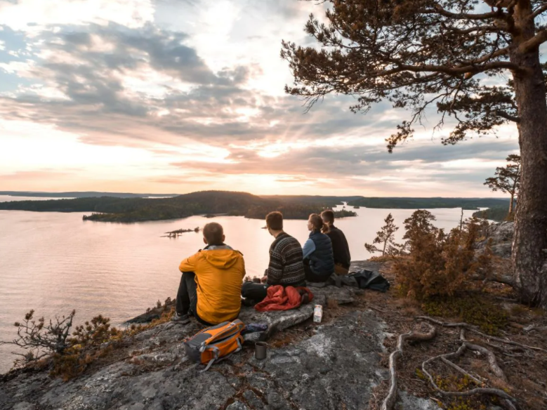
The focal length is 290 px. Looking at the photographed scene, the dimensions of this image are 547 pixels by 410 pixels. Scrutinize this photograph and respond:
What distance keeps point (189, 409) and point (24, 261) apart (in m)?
42.6

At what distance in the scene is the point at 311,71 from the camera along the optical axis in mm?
6408

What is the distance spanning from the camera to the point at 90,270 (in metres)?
29.7

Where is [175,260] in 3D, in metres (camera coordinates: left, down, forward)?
(11.86, 6.20, 35.16)

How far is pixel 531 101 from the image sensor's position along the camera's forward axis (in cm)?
609

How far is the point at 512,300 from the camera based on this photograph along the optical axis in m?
6.64

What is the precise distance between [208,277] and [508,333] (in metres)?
5.18

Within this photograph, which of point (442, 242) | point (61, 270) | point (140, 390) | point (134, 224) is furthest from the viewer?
point (134, 224)

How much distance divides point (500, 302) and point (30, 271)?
38.2 meters

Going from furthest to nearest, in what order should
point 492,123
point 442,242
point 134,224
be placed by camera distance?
point 134,224, point 492,123, point 442,242

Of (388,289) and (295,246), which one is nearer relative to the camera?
(295,246)

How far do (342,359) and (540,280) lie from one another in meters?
4.70

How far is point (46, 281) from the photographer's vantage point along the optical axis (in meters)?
26.1

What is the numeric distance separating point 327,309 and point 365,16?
5510mm

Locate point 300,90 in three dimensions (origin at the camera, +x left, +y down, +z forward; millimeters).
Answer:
(-635, -2921, 7157)

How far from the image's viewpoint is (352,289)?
7605 millimetres

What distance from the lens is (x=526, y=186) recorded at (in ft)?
20.6

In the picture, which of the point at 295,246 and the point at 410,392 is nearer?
the point at 410,392

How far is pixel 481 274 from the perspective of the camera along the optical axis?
737cm

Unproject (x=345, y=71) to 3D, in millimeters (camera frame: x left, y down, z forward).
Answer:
(-1527, -2930, 6143)

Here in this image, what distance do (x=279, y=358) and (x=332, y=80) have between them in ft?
18.4

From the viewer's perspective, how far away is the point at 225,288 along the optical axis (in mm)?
5096

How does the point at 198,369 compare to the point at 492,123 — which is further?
the point at 492,123
